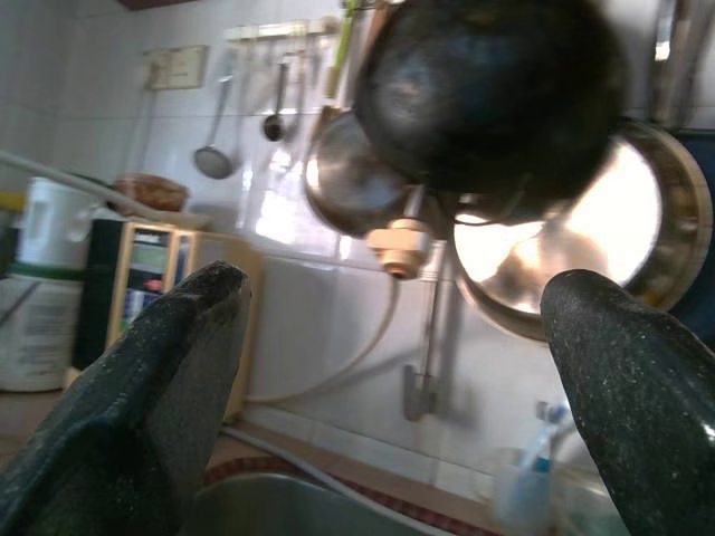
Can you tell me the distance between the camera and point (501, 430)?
569 millimetres

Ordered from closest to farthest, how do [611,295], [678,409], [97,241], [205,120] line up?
[678,409]
[611,295]
[97,241]
[205,120]

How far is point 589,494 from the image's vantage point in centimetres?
42.9

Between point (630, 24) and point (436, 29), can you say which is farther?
point (630, 24)

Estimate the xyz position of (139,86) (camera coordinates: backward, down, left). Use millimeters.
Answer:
(-895, -352, 444)

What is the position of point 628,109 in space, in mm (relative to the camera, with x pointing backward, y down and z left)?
(-515, -175, -310)

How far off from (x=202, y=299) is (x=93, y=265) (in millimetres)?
686

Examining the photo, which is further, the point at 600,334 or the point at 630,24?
the point at 630,24

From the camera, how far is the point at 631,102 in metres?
0.518

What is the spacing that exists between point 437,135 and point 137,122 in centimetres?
69.6

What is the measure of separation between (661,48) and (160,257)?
64.9 centimetres

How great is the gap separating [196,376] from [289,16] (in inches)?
32.09

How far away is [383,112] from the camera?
1.582 ft

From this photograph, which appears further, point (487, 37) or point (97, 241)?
point (97, 241)

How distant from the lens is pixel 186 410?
2.65 inches

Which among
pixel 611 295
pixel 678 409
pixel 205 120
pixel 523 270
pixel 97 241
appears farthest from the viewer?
pixel 205 120

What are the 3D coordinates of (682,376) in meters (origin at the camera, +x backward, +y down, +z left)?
(-0.061, 0.016, -0.044)

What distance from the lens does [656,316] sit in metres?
0.072

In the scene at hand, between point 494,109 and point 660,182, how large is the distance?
0.593 feet

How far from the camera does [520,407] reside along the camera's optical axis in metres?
0.563

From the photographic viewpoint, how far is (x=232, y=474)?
56.7cm

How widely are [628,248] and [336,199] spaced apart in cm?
32.1

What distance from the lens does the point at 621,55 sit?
455 mm
